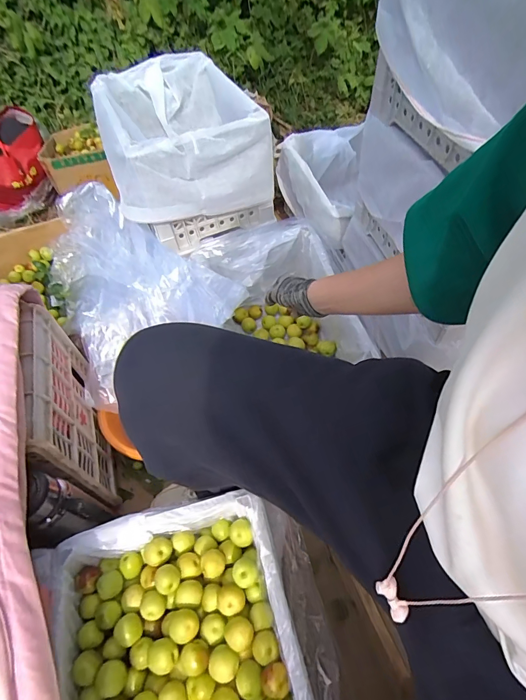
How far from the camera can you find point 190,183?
0.77 meters

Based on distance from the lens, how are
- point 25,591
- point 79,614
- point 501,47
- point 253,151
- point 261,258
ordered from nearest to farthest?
point 25,591 → point 501,47 → point 79,614 → point 253,151 → point 261,258

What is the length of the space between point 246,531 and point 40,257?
0.94m

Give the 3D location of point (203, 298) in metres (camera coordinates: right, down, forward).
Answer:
(-0.117, -0.103, 0.756)

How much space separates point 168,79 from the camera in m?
0.97

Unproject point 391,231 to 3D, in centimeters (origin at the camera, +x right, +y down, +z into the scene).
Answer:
(24.8, -22.9, 73.7)

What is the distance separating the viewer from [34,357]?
0.62 m

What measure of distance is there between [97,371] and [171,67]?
77.7cm

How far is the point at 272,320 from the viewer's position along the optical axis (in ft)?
3.16

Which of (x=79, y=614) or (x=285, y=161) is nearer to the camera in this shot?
(x=79, y=614)

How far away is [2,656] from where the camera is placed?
339 millimetres

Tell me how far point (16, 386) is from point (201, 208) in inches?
20.28

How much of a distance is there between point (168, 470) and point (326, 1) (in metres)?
2.32

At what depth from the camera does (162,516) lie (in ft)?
1.74

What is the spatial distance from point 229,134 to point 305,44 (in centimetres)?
148.3

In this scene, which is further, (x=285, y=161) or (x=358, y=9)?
(x=358, y=9)

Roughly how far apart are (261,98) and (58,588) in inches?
76.91

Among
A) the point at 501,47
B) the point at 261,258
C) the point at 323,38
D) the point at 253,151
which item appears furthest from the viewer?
the point at 323,38

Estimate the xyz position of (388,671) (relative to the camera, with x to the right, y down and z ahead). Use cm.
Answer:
(19.5, 50.0, 59.3)

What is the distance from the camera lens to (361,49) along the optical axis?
1.85 m

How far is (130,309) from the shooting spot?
775 millimetres

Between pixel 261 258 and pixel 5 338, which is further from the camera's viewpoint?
pixel 261 258

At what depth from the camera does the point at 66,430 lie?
631mm
